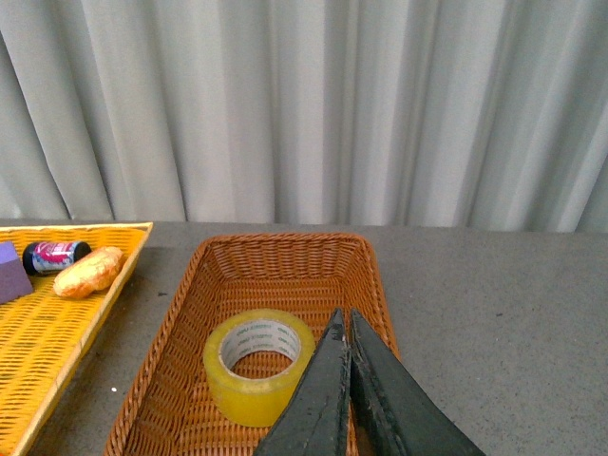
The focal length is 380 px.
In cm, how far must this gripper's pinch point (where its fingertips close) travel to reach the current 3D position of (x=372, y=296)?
34.8

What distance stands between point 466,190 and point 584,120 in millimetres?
207

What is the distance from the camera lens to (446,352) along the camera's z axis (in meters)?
0.445

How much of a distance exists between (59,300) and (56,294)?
0.051ft

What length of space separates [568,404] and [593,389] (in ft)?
0.134

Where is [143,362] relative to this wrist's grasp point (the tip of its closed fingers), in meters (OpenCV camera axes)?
(-0.158, 0.099, 0.251)

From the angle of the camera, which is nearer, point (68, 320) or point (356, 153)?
point (68, 320)

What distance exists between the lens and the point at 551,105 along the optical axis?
0.586 m

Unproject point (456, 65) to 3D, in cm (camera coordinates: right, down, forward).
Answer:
(23.4, -25.9, 58.1)

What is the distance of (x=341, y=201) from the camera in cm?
72.3

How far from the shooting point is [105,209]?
2.377 feet

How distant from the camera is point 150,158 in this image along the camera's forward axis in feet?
2.137

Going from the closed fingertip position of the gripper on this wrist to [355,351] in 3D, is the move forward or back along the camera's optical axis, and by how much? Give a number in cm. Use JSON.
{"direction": "back", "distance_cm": 1.9}

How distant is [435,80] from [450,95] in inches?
1.38

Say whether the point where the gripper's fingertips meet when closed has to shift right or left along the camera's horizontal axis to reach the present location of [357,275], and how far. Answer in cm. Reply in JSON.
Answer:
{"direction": "right", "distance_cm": 6.2}

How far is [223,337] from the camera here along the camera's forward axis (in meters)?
0.381

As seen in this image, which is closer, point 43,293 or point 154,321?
point 154,321

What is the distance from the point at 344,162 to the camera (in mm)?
688

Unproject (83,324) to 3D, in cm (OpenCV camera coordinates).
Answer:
(-28.3, 11.7, 47.9)

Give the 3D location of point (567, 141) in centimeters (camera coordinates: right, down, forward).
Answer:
(44.6, -15.6, 63.7)

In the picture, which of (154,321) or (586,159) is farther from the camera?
(586,159)

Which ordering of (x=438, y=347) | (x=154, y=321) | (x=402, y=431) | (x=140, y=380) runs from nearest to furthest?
(x=402, y=431) < (x=140, y=380) < (x=438, y=347) < (x=154, y=321)

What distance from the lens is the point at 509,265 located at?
1.964 feet

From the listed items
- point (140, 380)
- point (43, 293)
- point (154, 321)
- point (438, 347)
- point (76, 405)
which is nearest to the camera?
point (140, 380)

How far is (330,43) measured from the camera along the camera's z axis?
1.856 ft

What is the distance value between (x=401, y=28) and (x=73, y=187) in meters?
0.615

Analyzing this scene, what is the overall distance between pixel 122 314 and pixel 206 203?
0.271m
